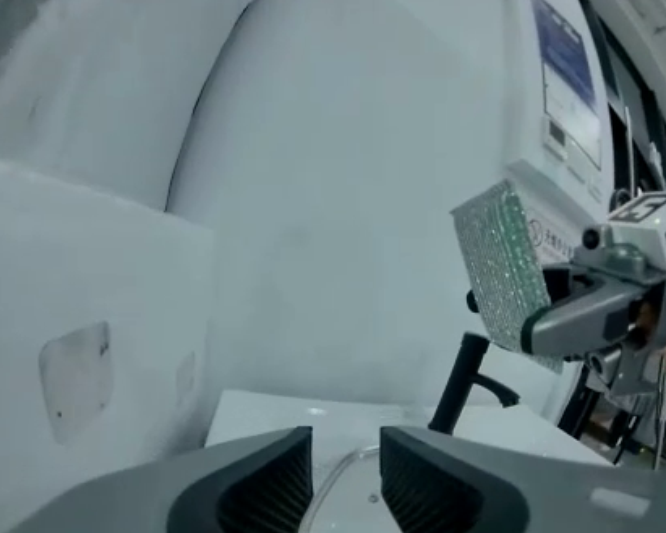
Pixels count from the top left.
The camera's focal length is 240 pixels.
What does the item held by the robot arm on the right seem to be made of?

It looks like clear, bubbly plastic wrap with a greenish tint on one side.

Can you tell if the surface at (226,141) is more than 800 mm away from the camera? (yes/no)

No

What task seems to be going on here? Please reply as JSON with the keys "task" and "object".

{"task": "handling a package with a robot arm", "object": "bubble-wrapped package"}

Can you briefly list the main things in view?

Gripper jaws, another robot arm, a wrapped package, white panels, a black post, a sign

